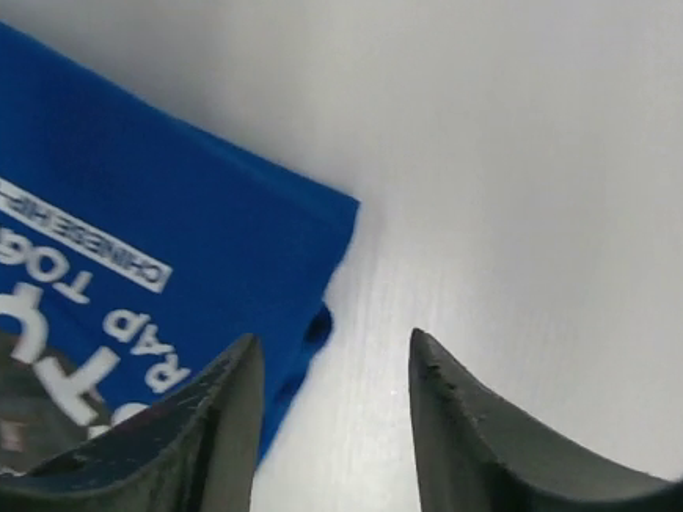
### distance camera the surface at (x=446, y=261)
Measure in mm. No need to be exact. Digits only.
277

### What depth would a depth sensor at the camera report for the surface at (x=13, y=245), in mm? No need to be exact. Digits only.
235

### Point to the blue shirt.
(x=41, y=242)

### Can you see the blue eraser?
No.

